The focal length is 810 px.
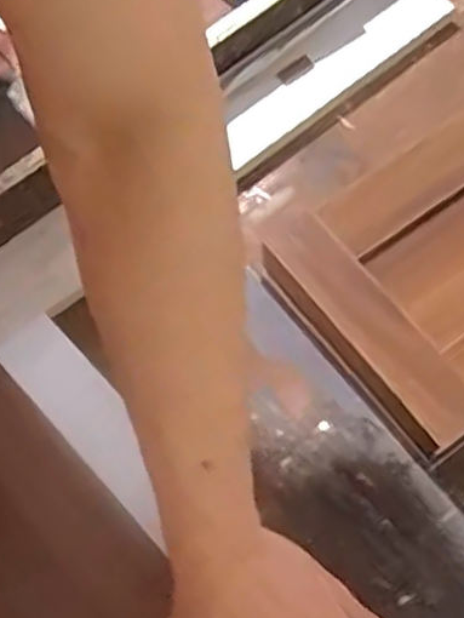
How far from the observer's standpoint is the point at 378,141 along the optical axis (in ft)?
2.109

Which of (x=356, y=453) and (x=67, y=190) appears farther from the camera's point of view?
(x=356, y=453)

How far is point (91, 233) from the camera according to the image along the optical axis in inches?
14.07

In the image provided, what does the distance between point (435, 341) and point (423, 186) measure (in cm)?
15.4

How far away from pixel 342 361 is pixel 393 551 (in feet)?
0.419

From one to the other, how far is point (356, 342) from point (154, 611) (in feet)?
0.673

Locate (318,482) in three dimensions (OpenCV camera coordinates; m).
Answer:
(0.055, 0.112, 0.514)

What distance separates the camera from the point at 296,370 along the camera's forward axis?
546 mm

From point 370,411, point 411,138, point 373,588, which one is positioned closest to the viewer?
point 373,588

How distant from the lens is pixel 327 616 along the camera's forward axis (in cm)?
43.8

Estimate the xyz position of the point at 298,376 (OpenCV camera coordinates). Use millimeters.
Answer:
(44, 46, 544)

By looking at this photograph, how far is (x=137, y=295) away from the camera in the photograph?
362mm

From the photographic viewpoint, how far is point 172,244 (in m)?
0.353

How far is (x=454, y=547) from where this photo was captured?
0.498 metres

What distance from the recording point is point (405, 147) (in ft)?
2.087

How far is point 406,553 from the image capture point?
1.624ft

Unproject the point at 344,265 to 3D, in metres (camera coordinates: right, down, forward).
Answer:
(0.071, -0.026, 0.526)

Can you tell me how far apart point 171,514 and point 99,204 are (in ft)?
0.560

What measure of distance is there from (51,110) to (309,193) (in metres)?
0.309

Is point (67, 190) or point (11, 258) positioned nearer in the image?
point (67, 190)

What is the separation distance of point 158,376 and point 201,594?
0.418 ft

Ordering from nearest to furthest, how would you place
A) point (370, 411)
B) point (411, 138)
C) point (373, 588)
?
point (373, 588)
point (370, 411)
point (411, 138)

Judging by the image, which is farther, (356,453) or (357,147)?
(357,147)
